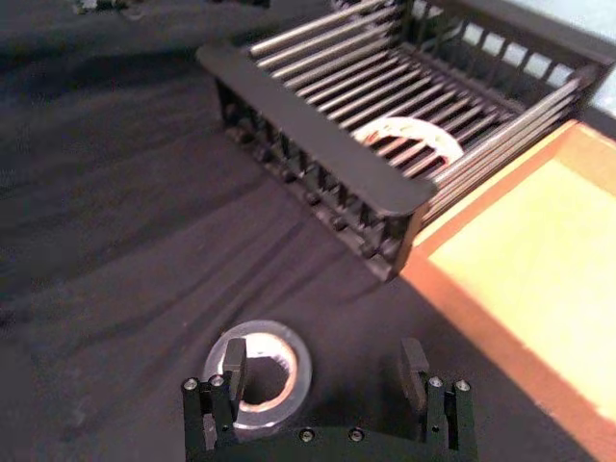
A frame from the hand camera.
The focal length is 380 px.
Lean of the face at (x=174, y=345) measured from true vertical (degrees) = 90
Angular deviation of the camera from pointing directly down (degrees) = 37
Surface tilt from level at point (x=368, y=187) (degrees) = 1
